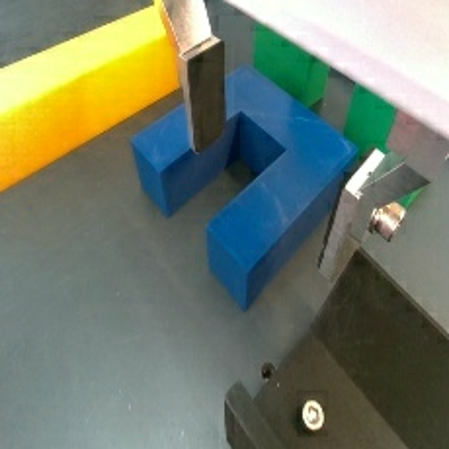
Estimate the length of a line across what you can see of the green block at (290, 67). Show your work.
Real size ≈ 6.5 cm
Endpoints: (254, 44), (323, 89)
Size in the image = √((323 − 254)² + (89 − 44)²) = 82 px
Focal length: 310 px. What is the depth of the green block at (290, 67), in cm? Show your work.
Depth = focal length × real size ÷ size in the image = 310 × 6.5 ÷ 82 = 24.6 cm
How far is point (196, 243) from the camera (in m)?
0.188
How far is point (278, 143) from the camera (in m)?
0.187
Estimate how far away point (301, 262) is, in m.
0.185
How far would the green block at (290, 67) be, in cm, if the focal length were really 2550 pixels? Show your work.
Depth = focal length × real size ÷ size in the image = 2550 × 6.5 ÷ 82 = 202.1 cm
